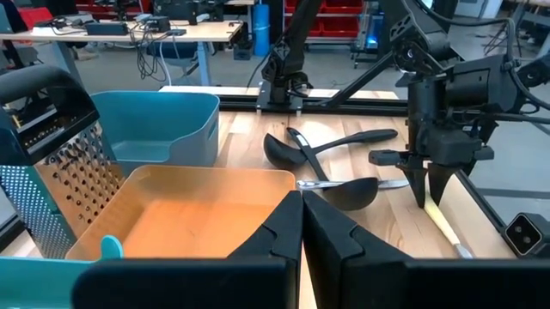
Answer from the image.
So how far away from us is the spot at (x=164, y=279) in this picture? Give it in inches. 1.4 in
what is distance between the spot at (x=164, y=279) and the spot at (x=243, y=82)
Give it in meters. 3.322 m
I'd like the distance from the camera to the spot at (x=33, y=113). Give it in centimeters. 28.4 cm
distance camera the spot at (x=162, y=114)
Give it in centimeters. 58.7 cm
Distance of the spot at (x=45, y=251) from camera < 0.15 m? no
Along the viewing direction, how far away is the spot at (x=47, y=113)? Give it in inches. 12.1 in
